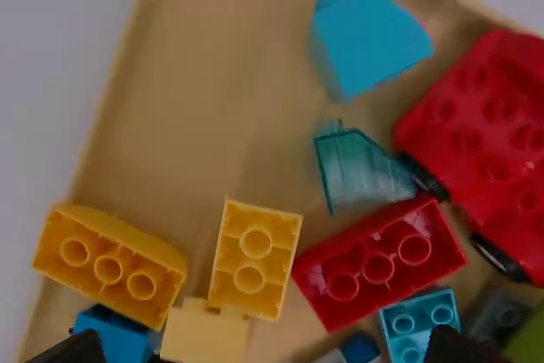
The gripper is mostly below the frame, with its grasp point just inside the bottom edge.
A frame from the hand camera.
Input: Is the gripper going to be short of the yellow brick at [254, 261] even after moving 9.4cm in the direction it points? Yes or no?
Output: No.
